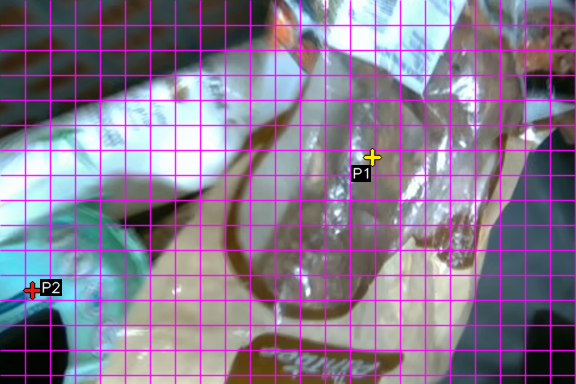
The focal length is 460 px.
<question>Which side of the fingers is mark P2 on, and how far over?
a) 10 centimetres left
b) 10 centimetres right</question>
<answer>a</answer>
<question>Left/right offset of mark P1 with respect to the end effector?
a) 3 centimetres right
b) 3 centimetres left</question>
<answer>a</answer>
